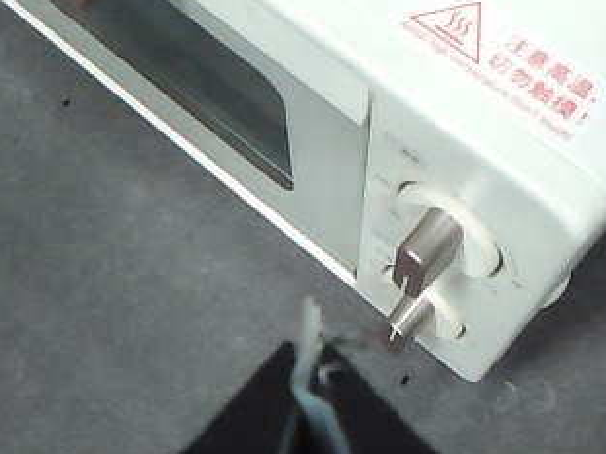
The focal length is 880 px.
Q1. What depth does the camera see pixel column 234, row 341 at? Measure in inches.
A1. 15.6

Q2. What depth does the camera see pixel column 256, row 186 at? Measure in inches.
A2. 14.6

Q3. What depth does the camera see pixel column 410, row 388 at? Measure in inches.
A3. 15.2

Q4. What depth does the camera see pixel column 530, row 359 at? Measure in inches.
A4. 15.4

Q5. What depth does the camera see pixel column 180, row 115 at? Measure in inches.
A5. 14.6

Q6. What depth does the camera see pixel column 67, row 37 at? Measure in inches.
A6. 16.1

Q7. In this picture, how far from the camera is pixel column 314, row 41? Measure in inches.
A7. 8.8

